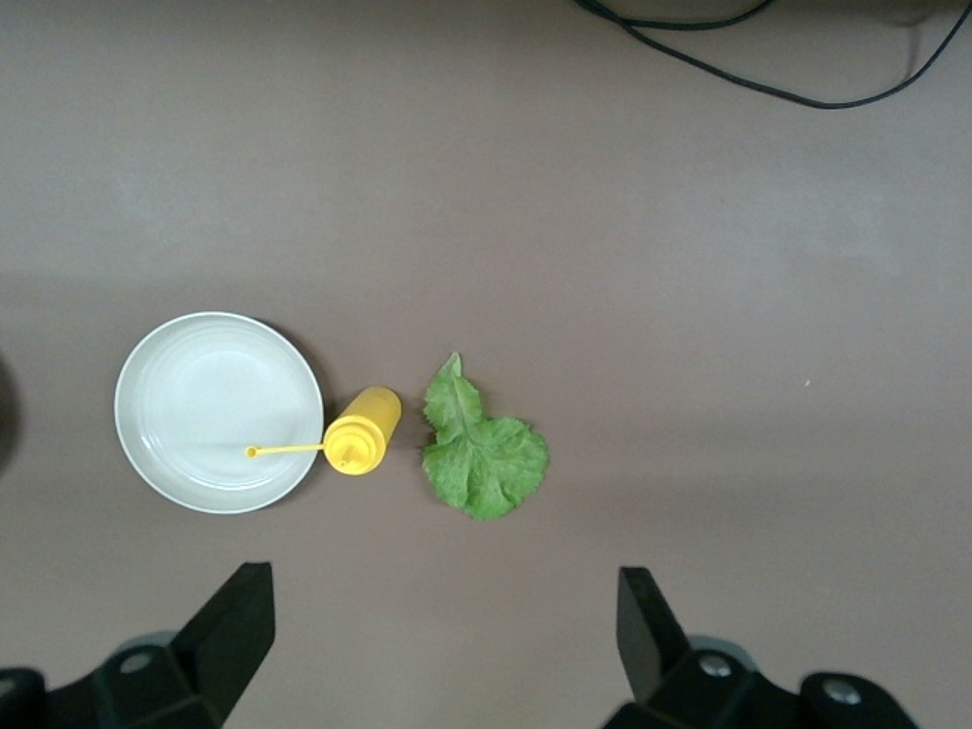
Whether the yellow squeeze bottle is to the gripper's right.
No.
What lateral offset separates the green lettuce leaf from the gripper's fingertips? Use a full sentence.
Taken left-right from the claw, the green lettuce leaf is located 9 millimeters right.
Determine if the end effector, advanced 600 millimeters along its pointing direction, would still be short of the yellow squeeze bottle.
No.
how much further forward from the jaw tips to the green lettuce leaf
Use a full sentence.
Measured along the approach axis, the fingertips are short of the green lettuce leaf by 420 millimeters.
